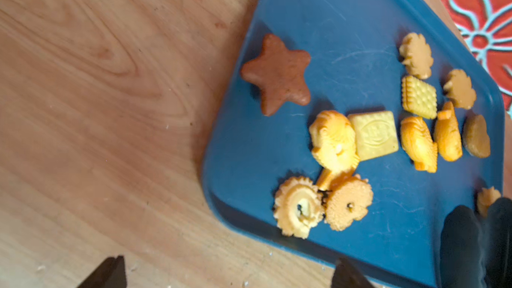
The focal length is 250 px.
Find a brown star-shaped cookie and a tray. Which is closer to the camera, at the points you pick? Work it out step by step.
Brown star-shaped cookie: at (276, 71), depth ~ 16.9 cm
Tray: at (339, 5), depth ~ 22.9 cm
Compare the depths: 16.9 < 22.9
Closer to the camera: brown star-shaped cookie
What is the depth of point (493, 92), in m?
0.361
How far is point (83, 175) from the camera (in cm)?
12.9
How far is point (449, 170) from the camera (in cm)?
28.4
